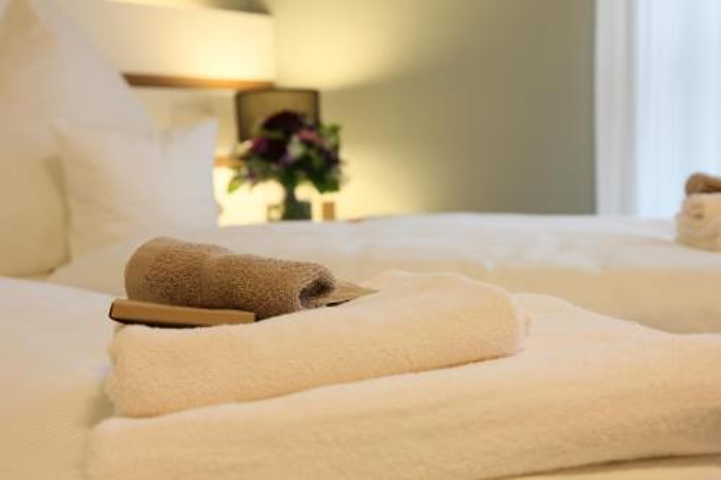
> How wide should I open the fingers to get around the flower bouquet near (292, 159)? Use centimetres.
29.5 cm
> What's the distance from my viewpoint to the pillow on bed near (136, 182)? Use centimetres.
258.6 cm
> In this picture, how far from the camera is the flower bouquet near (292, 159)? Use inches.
140.0 in
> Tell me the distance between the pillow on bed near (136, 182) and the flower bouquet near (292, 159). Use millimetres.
1012 mm
